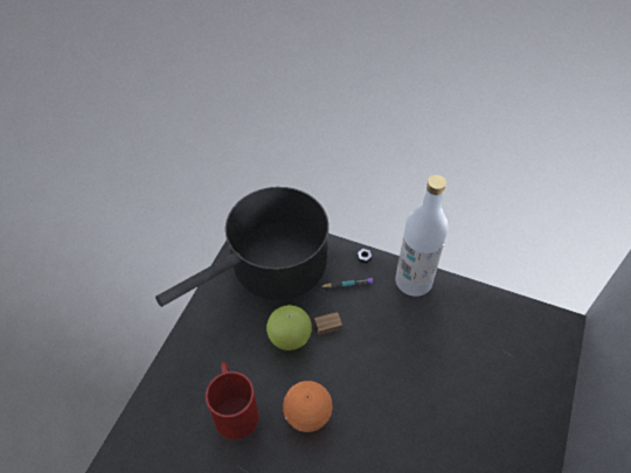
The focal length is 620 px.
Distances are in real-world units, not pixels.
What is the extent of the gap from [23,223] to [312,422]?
1931 millimetres

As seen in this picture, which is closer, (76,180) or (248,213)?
(248,213)

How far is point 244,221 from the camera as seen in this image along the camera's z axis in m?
1.283

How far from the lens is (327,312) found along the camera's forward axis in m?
1.211

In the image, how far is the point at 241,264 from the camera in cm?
116.9

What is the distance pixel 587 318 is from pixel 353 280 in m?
0.460

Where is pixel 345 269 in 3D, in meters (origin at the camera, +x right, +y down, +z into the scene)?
(0.061, 0.067, 1.271)

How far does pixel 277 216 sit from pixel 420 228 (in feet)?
1.189

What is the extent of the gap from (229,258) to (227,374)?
223mm

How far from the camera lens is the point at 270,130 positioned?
9.302 feet

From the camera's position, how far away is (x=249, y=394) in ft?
3.501

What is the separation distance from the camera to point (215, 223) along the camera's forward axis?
99.04 inches

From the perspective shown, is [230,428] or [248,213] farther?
[248,213]

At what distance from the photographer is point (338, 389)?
3.666 ft

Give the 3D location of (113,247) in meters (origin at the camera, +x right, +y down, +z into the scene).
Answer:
(-0.791, 0.041, 2.448)

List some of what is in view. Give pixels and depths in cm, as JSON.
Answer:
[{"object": "mug", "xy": [231, 401], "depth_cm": 110.2}, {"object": "pot", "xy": [270, 242], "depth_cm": 130.7}, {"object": "block", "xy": [328, 324], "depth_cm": 117.8}, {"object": "bottle", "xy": [423, 241], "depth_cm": 108.5}]

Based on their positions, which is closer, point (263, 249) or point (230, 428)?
point (230, 428)

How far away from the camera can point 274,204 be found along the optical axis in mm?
1292
